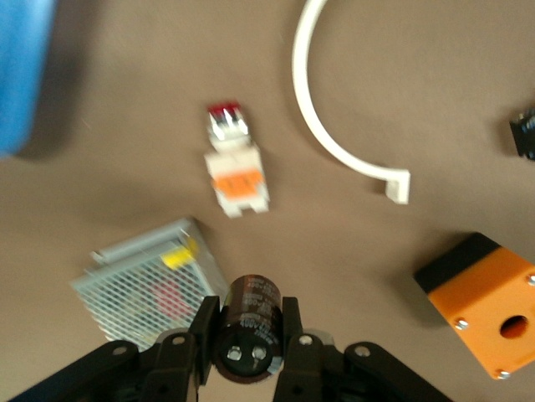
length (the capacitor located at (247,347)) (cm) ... 5
